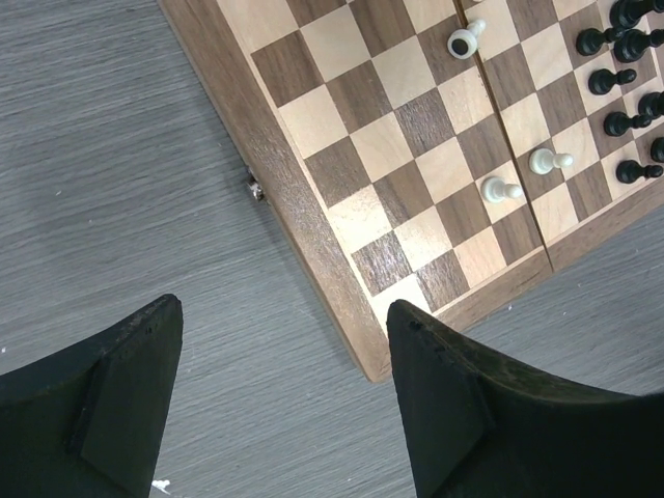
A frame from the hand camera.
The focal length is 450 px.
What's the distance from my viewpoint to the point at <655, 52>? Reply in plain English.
The estimated depth of the point at <655, 52> from the camera is 31.0cm.
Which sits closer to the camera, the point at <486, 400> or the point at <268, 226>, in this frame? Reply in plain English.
The nearer to the camera, of the point at <486, 400> and the point at <268, 226>, is the point at <486, 400>.
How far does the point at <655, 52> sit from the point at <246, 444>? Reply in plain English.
Measured in 3D, the distance from the point at <246, 444> to the point at <655, 52> is 37.0cm.
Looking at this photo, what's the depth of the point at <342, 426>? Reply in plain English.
Along the camera's viewing axis, the point at <342, 426> is 31.2cm out.
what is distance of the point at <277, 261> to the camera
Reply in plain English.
The camera is separated from the point at <277, 261> by 27.8cm.
